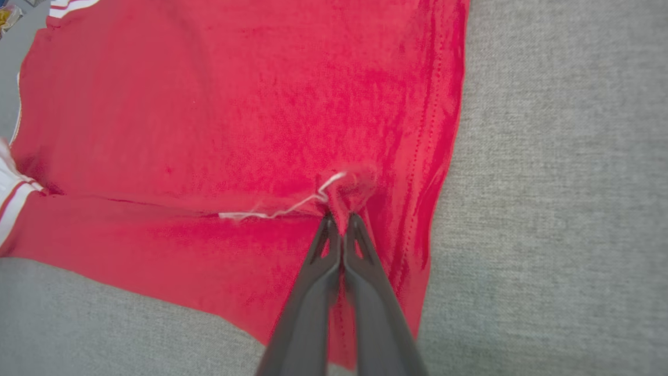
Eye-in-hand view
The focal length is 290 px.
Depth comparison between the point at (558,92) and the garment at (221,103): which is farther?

garment at (221,103)

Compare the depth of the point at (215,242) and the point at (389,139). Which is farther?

point at (215,242)

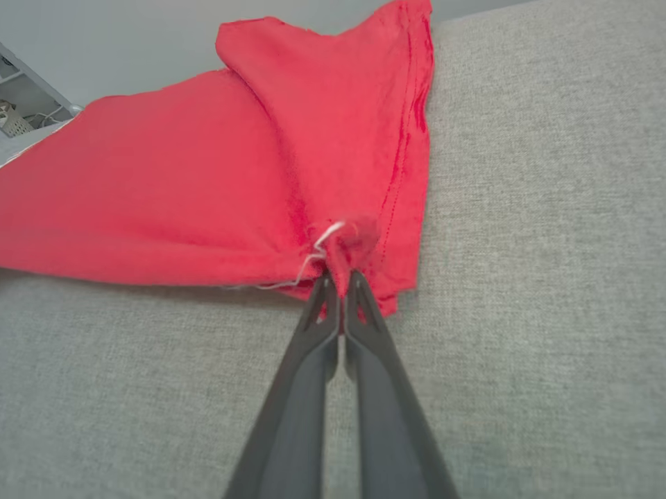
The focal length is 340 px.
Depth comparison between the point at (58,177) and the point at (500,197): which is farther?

point at (58,177)

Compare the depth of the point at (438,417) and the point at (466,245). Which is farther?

point at (466,245)

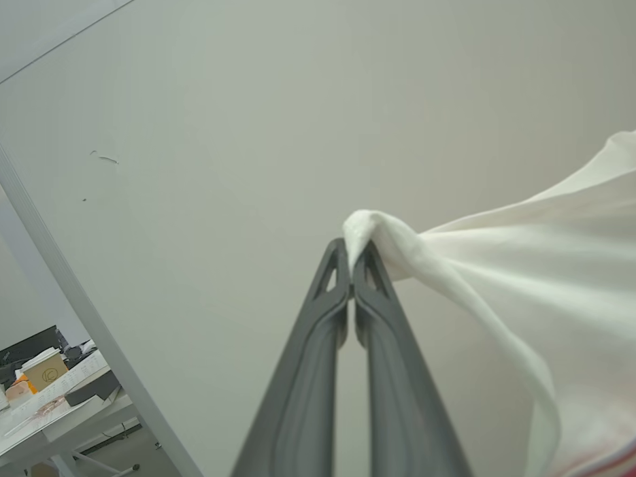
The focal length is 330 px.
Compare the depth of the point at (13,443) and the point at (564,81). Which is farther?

point at (13,443)

